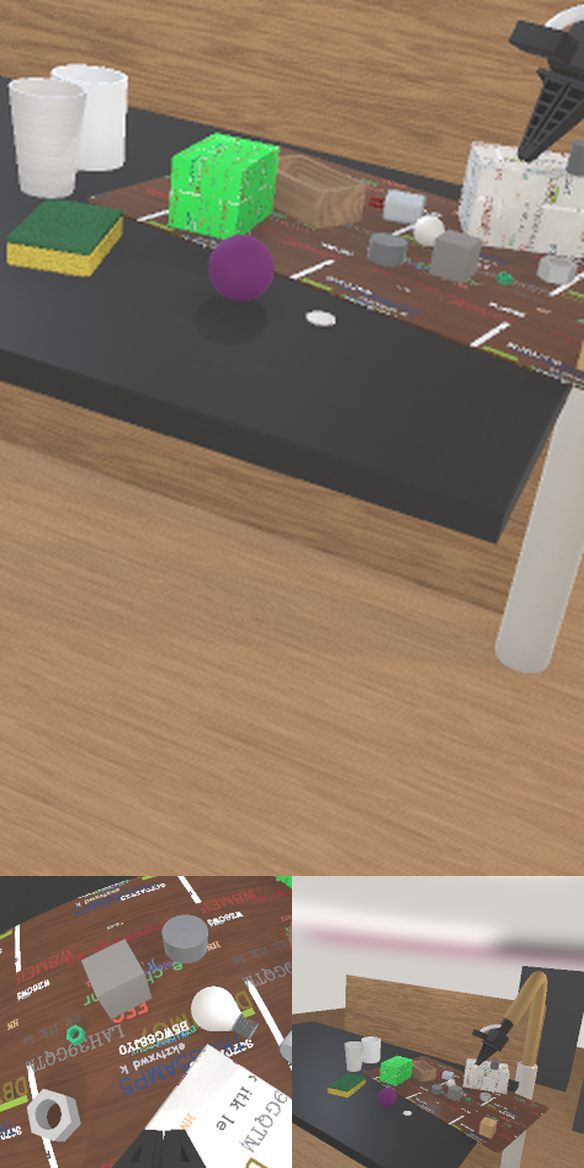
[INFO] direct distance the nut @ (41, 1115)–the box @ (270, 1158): 15.6 cm
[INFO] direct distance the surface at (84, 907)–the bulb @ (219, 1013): 19.0 cm
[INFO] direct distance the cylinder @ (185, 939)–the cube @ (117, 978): 6.5 cm
